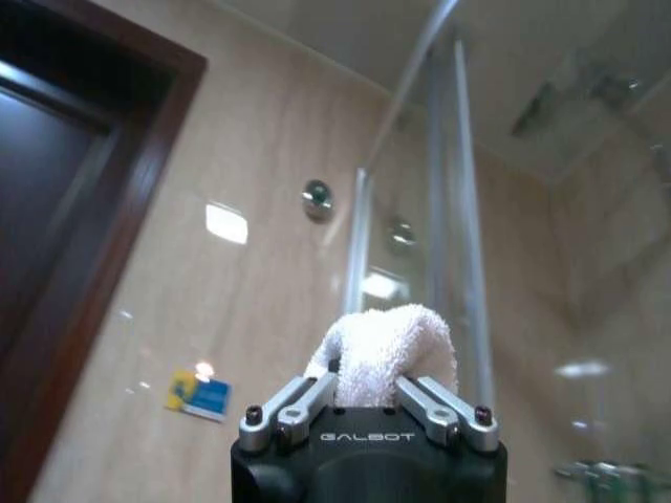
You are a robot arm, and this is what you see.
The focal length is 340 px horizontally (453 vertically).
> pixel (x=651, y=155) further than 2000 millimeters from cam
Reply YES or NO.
NO.
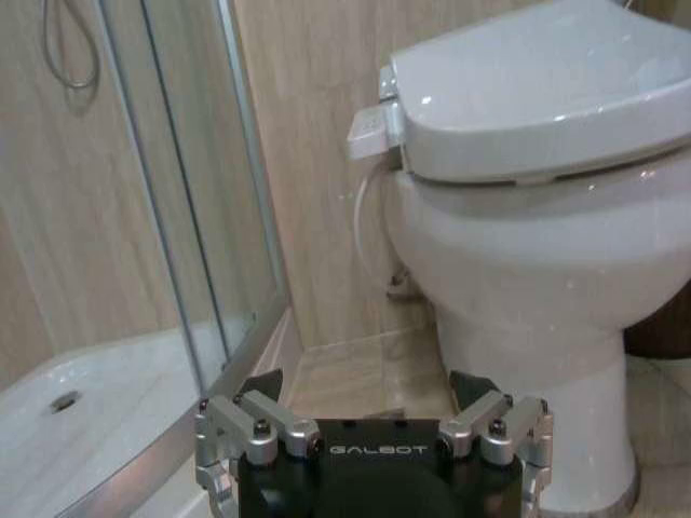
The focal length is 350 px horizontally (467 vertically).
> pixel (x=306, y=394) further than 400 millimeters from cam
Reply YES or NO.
YES.
